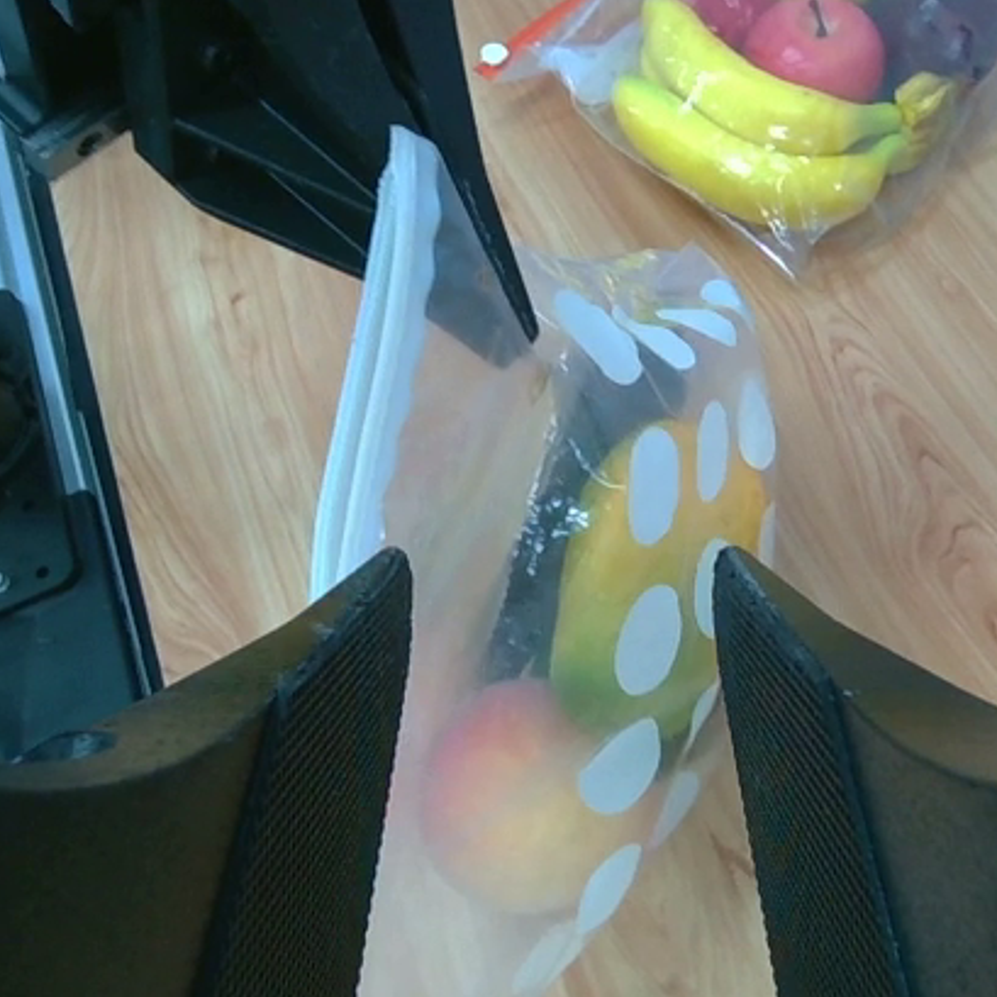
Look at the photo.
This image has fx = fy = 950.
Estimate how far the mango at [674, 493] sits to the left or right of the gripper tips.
right by 29 mm

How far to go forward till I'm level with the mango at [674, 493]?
73 mm

